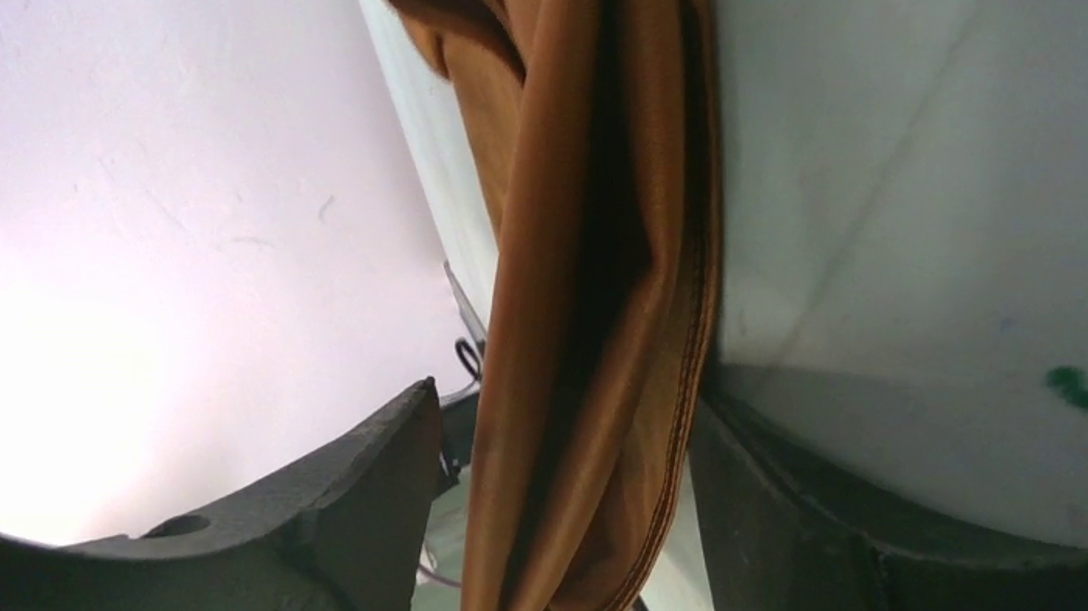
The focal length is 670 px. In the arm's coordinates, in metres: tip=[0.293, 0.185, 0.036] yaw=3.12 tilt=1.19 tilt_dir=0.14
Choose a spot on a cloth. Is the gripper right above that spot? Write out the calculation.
Cloth: at (562, 27)
Spot straight below the gripper: (682, 346)
Error right in the picture: about -0.027 m
Error up in the picture: about 0.072 m
Picture right, in the arm's axes = (cos(yaw), sin(yaw)) = (cos(3.12), sin(3.12)) = (-1.000, 0.022)
Picture up, in the arm's axes = (-sin(yaw), cos(yaw)) = (-0.022, -1.000)
Move = error right * picture right + error up * picture up = -0.027 * (-1.000, 0.022) + 0.072 * (-0.022, -1.000) = (0.025, -0.073) m
New position = tip + move = (0.293, 0.185) + (0.025, -0.073) = (0.318, 0.112) m
Length of the move = sqrt(0.025^2 + (-0.073)^2) = 0.077 m
Lined up (within 0.02 m)? 0.077 >= 0.02, so no
